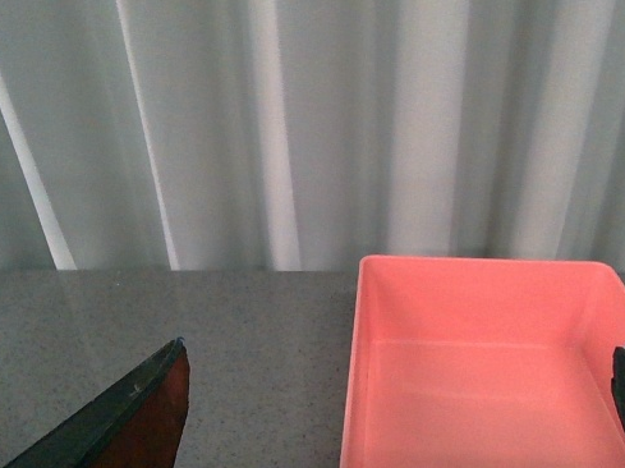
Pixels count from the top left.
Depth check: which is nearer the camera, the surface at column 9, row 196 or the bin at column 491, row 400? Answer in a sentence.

Of the surface at column 9, row 196 and the bin at column 491, row 400, nearest the camera position is the bin at column 491, row 400.

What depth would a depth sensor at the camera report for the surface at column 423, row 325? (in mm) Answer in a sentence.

The distance from the camera to the surface at column 423, row 325 is 535 millimeters.

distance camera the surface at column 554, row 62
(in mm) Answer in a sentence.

From the lens, the surface at column 554, row 62 is about 523 millimeters away.

